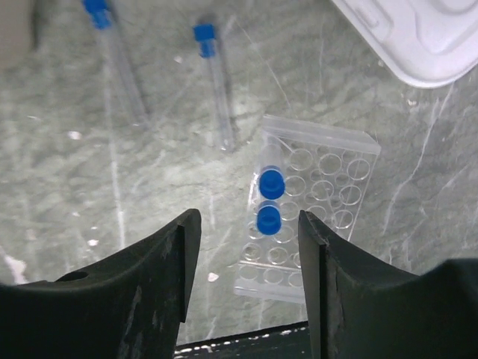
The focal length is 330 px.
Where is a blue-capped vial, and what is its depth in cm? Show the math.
Location: (268, 216)
Edges: (257, 218), (281, 218)
Size in pixels = 281 - 257 = 24 px
Real size: about 1.2 cm
Distance from the camera = focal length * real size / size in pixels = 330 * 1.2 / 24 = 16.5 cm
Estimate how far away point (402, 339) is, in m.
0.05
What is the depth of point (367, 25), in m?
0.19
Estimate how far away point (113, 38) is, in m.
0.21
